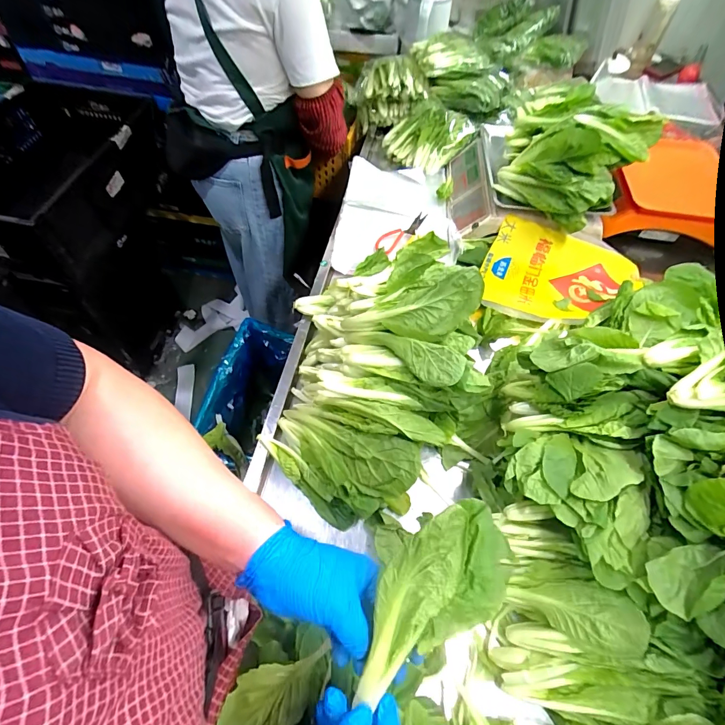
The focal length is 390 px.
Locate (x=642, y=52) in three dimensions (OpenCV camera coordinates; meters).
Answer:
(0.948, -1.050, 1.317)

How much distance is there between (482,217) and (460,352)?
436mm

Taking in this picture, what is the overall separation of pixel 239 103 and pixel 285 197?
229 mm

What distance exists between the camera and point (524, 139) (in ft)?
2.672

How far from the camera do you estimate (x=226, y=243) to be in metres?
1.248

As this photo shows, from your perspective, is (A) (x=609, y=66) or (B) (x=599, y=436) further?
(A) (x=609, y=66)

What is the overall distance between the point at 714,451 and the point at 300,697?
46.1 centimetres

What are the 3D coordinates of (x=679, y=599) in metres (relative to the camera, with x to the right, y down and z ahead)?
(0.304, 0.227, 0.373)

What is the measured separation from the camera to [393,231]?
86.4 cm

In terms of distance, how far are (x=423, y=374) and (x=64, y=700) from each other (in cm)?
40.2

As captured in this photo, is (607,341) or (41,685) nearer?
(41,685)

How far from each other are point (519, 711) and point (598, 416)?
0.340m

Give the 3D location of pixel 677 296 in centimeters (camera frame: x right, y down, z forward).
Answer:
(46.3, -9.7, 57.2)

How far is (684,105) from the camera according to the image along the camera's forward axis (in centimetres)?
120.5

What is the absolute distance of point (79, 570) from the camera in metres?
0.182

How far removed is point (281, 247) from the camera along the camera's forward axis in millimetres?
1081

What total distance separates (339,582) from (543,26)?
1560mm

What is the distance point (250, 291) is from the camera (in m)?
1.268

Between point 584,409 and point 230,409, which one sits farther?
point 230,409

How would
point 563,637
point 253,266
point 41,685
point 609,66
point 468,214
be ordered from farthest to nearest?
point 609,66 → point 253,266 → point 468,214 → point 563,637 → point 41,685

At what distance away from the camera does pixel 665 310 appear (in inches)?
21.56

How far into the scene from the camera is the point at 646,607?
0.396 m

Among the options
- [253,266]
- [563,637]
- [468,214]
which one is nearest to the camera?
[563,637]
